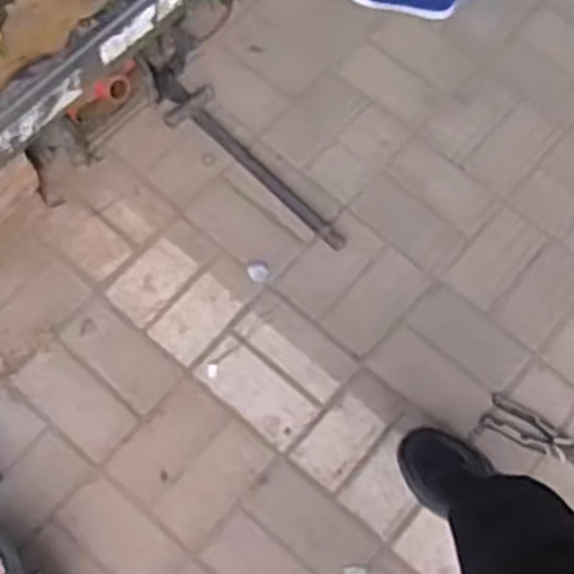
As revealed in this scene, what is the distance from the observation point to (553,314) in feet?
4.704

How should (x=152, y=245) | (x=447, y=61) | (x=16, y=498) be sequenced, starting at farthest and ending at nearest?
(x=447, y=61) → (x=152, y=245) → (x=16, y=498)

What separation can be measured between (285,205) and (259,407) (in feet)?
1.130

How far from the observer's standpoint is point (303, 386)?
136.3 centimetres

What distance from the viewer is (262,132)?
1.516 m

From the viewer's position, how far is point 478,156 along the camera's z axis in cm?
154.2

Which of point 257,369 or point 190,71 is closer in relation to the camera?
point 257,369

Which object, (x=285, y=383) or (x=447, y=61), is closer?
(x=285, y=383)

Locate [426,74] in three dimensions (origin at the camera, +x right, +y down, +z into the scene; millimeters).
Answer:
(247, -378, 1581)

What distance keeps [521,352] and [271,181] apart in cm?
49.5

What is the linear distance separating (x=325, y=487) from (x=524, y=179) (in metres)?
0.636

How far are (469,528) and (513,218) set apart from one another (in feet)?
2.021

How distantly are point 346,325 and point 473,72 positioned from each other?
1.761ft

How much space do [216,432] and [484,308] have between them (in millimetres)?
477

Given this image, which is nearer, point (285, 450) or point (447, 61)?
point (285, 450)

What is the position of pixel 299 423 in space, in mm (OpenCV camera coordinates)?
(18, 208, 1343)

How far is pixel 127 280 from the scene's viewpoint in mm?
1417

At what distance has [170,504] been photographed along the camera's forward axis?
51.05 inches

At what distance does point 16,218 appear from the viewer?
1.446 meters

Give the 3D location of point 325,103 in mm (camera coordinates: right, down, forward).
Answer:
(66, -319, 1541)

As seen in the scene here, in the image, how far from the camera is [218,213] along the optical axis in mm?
1461

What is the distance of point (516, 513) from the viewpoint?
3.473 feet

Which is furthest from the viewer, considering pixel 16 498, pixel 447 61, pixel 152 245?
pixel 447 61
